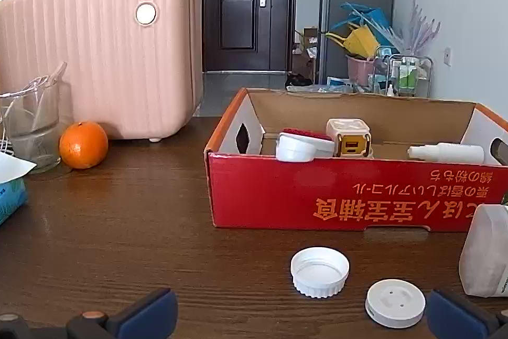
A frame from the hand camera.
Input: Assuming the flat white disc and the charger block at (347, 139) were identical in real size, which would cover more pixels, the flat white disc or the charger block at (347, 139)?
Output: the flat white disc
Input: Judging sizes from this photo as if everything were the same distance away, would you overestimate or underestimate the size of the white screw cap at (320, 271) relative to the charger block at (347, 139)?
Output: overestimate
